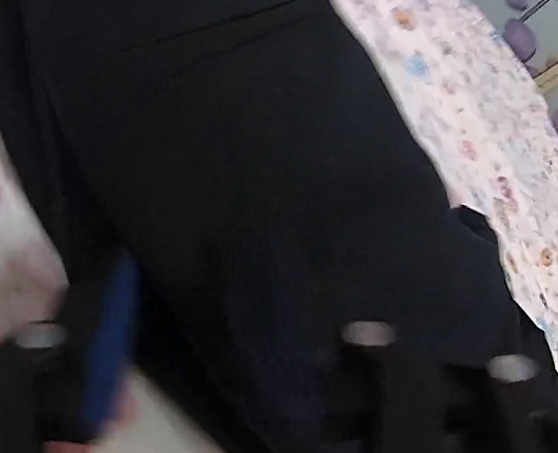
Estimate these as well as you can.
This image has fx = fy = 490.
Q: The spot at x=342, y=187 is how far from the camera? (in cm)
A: ~17.9 cm
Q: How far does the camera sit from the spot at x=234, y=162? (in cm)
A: ~15.9 cm
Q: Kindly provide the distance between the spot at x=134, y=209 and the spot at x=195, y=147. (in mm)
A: ~31 mm
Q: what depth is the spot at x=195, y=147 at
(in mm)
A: ~150 mm
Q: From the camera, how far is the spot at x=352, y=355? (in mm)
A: ~87 mm
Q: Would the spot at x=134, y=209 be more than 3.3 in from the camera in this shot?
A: yes
